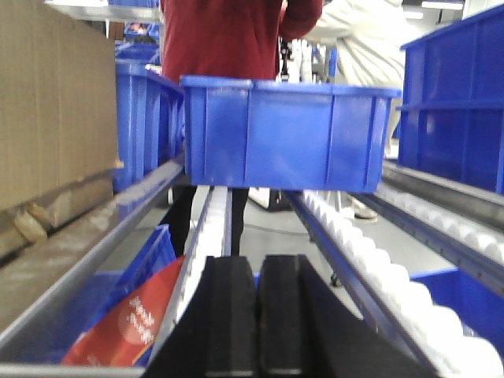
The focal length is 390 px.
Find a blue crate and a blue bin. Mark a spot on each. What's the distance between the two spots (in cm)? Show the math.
Blue crate: pixel (260, 133), depth ≈ 63.3 cm
Blue bin: pixel (452, 110), depth ≈ 80.1 cm
Offset in the image plane ≈ 40.0 cm
Depth offset = 80.1 - 63.3 = 16.8 cm
Total distance = √(offset in the image plane² + depth offset²) = √(40.0² + 16.8²) = 43.4 cm
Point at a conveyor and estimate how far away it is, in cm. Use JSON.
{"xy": [339, 240], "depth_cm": 43.1}
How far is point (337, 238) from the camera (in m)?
0.439
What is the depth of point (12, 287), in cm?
24.3
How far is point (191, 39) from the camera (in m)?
1.009
